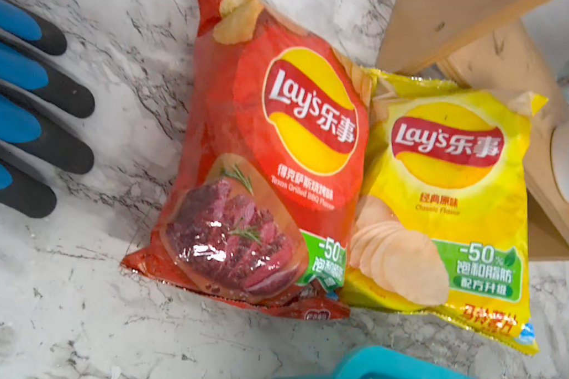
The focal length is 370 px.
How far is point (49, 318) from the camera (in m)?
0.21
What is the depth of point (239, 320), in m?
0.28
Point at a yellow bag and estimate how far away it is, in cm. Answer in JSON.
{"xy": [438, 246], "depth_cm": 26.6}
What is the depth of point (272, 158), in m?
0.21
